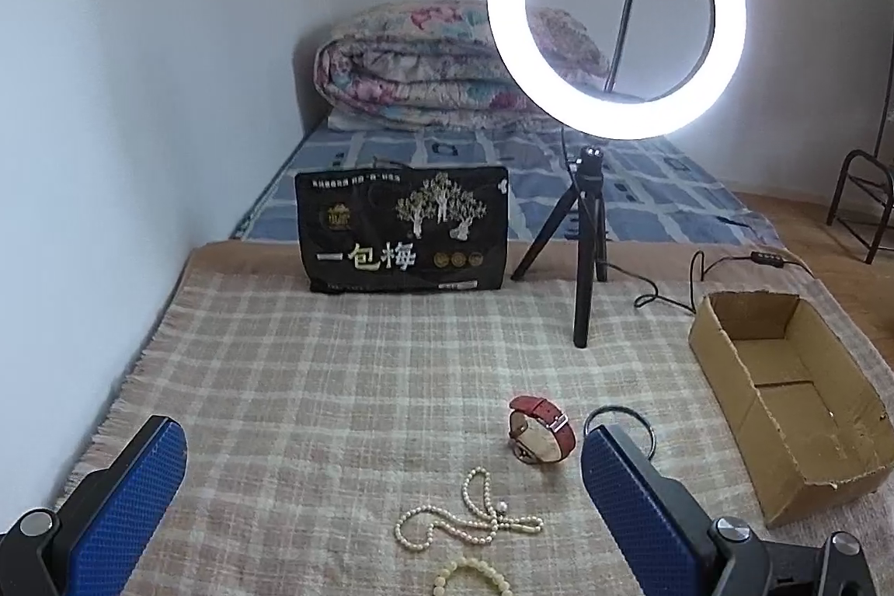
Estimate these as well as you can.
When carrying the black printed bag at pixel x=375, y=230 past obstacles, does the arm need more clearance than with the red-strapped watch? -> Yes
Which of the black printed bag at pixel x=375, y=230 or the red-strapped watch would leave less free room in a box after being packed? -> The black printed bag
